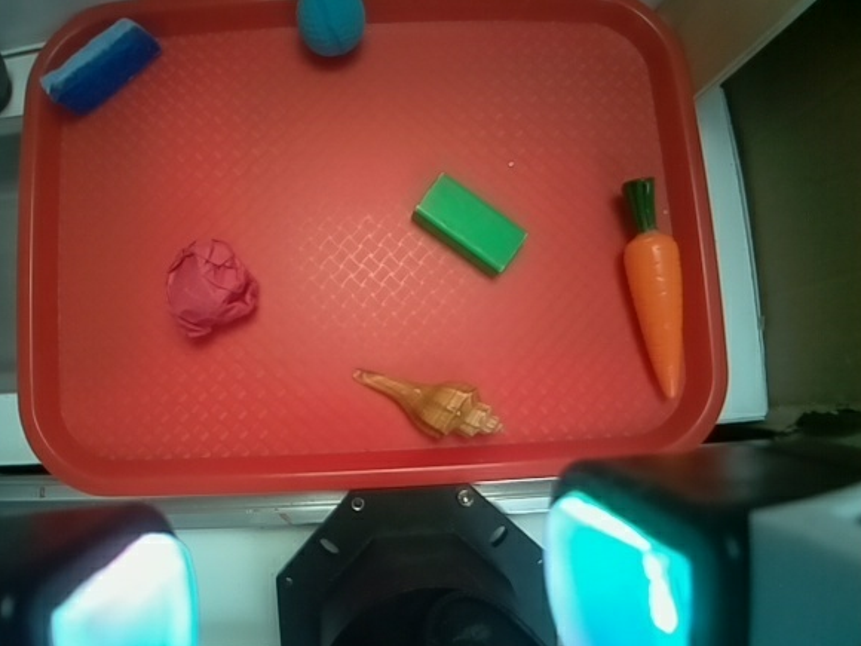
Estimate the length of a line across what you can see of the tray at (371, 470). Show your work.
Real size ~ 41.4 cm
Edge pixels: (20, 247), (714, 247)
Size in the image = 714 - 20 = 694 px
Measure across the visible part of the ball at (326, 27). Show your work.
Real size ~ 3.8 cm
Edge pixels: (299, 27), (364, 27)
Size in the image = 364 - 299 = 65 px
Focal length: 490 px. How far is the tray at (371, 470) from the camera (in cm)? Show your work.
Depth = focal length * real size / size in the image = 490 * 41.4 / 694 = 29.2 cm
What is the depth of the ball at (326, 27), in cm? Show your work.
Depth = focal length * real size / size in the image = 490 * 3.8 / 65 = 28.6 cm
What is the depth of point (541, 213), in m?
0.295
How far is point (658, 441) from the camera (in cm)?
28.2
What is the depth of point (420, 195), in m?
0.294
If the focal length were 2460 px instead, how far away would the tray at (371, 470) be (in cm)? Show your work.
Depth = focal length * real size / size in the image = 2460 * 41.4 / 694 = 146.7 cm
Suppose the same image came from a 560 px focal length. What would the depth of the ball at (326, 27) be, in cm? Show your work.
Depth = focal length * real size / size in the image = 560 * 3.8 / 65 = 32.7 cm
